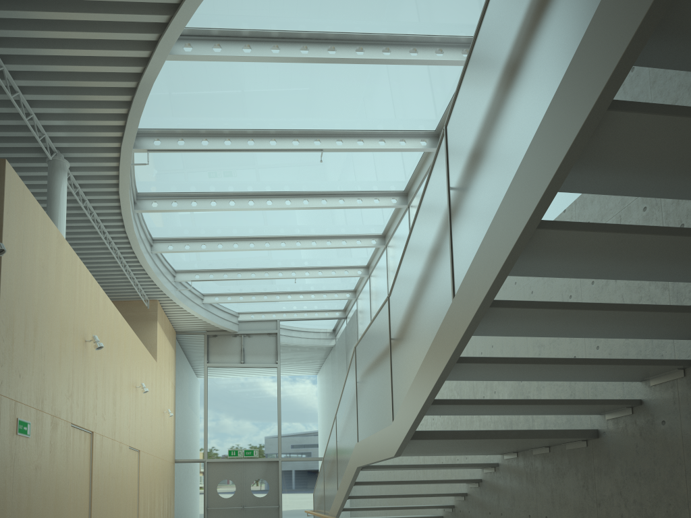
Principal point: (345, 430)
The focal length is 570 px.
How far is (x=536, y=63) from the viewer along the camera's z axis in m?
2.10

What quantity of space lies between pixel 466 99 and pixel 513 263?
1031 millimetres

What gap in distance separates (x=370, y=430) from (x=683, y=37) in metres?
3.73

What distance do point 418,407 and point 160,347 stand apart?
35.0 feet

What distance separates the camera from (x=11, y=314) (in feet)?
16.7

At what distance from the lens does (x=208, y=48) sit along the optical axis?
5.91m

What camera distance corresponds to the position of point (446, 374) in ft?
10.4

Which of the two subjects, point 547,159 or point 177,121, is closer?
point 547,159

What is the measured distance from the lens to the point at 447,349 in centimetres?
303

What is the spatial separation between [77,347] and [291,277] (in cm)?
663

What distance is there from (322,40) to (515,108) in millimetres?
4864

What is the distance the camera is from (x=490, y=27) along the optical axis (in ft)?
8.20

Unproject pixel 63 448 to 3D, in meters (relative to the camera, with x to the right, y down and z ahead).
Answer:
(-3.16, 0.20, 6.43)

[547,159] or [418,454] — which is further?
[418,454]

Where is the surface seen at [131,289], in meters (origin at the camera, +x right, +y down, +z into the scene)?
(-4.46, -2.95, 11.96)

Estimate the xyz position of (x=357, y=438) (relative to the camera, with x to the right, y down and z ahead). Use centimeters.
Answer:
(13, 8, 582)

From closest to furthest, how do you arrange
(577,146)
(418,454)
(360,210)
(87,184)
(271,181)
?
(577,146) → (418,454) → (87,184) → (271,181) → (360,210)

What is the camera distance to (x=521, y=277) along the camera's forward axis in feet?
18.3

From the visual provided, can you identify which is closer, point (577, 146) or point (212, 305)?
point (577, 146)

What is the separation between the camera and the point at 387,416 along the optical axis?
451cm

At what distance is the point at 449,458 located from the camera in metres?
7.72

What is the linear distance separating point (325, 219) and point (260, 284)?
144 inches

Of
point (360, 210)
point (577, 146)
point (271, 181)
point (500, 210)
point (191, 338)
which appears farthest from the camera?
point (191, 338)
